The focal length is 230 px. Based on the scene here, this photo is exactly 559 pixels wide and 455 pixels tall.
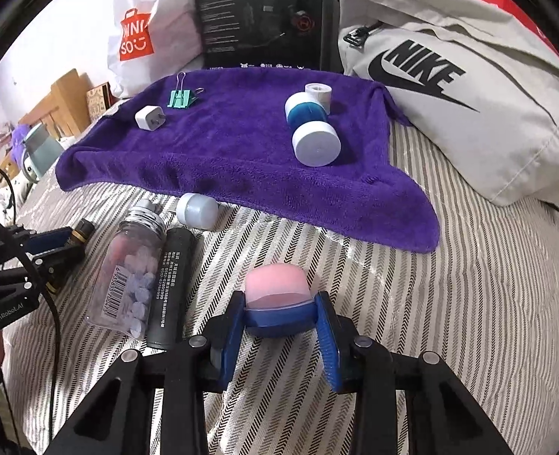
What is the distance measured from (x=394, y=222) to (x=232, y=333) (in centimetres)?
10.8

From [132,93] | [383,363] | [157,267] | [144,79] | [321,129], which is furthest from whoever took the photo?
[132,93]

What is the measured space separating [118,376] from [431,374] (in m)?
0.102

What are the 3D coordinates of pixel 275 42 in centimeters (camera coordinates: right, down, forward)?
(-0.7, -28.5, 27.1)

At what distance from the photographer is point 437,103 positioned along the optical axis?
0.163 metres

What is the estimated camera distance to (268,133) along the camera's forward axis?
0.209 meters

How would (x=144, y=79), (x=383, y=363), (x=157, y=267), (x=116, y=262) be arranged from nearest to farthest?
(x=383, y=363) < (x=116, y=262) < (x=157, y=267) < (x=144, y=79)

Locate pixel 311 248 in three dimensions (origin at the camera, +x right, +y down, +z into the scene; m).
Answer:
(0.020, 0.013, 0.142)

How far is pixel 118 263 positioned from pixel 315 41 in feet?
1.170

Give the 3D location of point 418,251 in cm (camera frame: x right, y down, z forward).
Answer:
(9.3, 1.5, 13.3)

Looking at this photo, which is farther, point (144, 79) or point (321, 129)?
point (144, 79)

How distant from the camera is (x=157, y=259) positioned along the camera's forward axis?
0.134 meters

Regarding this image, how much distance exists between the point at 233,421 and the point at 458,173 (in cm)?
28.1

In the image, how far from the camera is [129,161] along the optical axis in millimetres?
158

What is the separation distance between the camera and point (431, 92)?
162 millimetres

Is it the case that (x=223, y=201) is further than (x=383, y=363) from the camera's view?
Yes

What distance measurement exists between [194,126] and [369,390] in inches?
10.58

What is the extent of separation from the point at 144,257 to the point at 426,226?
181mm

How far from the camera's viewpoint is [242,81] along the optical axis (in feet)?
0.883

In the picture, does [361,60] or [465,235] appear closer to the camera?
[465,235]

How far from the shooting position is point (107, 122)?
21.8 centimetres

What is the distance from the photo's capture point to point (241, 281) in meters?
0.132

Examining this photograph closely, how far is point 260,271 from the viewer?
120mm
